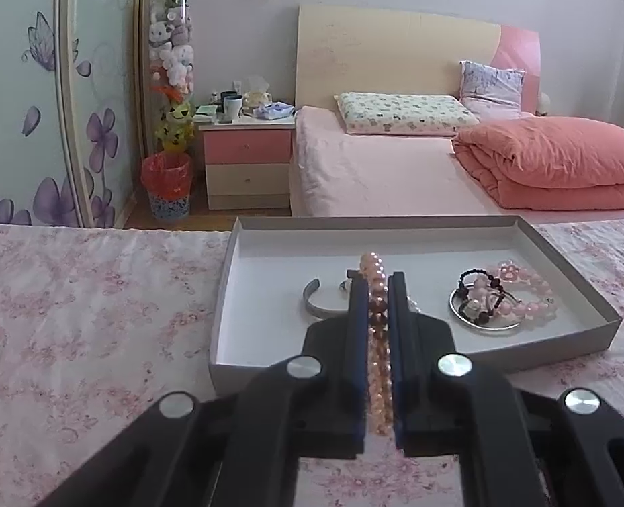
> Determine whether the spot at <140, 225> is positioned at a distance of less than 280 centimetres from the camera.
Yes
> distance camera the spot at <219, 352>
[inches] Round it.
11 inches
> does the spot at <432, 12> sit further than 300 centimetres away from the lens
No
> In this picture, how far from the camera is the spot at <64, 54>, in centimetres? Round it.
116 centimetres
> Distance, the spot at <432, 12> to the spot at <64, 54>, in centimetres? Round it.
190 centimetres
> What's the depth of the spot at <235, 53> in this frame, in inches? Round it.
79 inches
